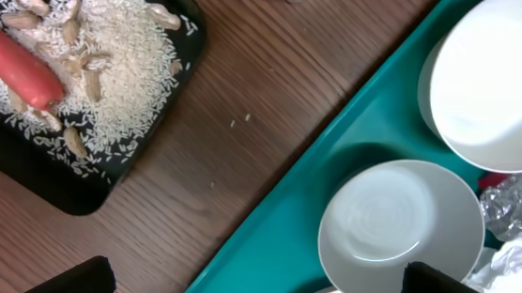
> where's the carrot from the tool tip, lateral vertical and depth
(in cm)
18.6 cm to the left, then 4.6 cm up, then 16.7 cm forward
> How much reach is still needed along the approach axis to get level with the black tray located at (52, 179)? (in cm)
15.7 cm
> At what distance from the camera does the teal tray located at (277, 250) appear? (in cm)
27.9 cm
> distance left right from fingers to the black tray located at (52, 179)? (in cm)
17.8 cm to the left
> Operator question: is the teal tray located at (277, 250) on the right of the gripper? Return a boolean.
True
